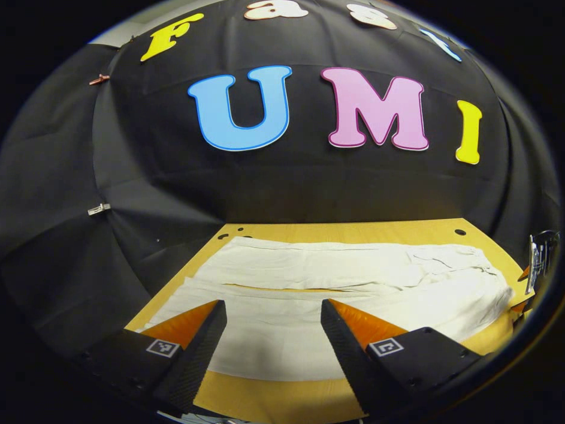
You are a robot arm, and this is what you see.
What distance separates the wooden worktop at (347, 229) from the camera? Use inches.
About 26.2 in.

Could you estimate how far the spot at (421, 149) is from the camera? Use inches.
About 18.2 in.

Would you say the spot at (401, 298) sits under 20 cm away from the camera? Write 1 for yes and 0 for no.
0

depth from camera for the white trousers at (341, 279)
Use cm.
About 43.4 cm.

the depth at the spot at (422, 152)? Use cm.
About 46.8 cm.

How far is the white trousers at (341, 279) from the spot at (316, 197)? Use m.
About 0.321 m.

